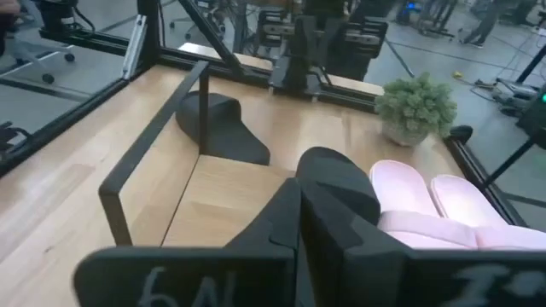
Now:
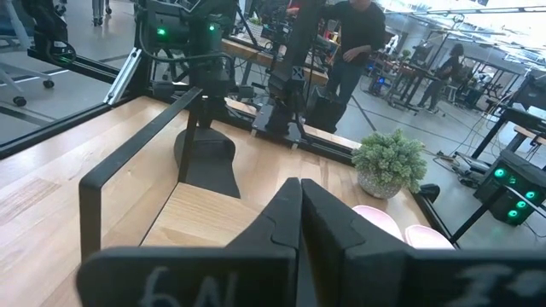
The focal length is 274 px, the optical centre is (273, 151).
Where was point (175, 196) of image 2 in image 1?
[198, 169]
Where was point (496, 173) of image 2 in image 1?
[544, 98]
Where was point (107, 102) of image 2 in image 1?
[123, 77]
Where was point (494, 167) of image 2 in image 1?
[542, 92]
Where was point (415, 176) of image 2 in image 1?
[443, 120]
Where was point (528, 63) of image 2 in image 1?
out of view
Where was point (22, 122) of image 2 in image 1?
[55, 99]
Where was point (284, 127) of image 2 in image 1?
[302, 80]
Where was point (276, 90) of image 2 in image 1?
[291, 39]
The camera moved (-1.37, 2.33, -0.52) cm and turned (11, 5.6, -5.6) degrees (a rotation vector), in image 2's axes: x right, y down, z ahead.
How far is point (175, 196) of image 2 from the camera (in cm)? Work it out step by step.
In image 1: (198, 169)
Lens distortion: small
Without the rotation = (198, 169) rotated by (-11, -5.6, 5.6) degrees = (161, 215)
Shift in y = 215 - 196 = 19 px
Pixels from centre = 215 - 151 = 64 px
Depth = (focal length * move down - pixels from centre * move ahead) / shift = (274 * 2.33 - 64 * (-0.52)) / 19 = (638.42 - (-33.28)) / 19 = 671.7 / 19 = 35.4 cm
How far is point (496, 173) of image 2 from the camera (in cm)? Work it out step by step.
In image 1: (544, 98)
Lens distortion: small
Without the rotation = (544, 98) rotated by (-11, -5.6, 5.6) degrees = (495, 176)
Shift in y = 176 - 173 = 3 px, too small to triangulate
Depth ~ 287.9 cm
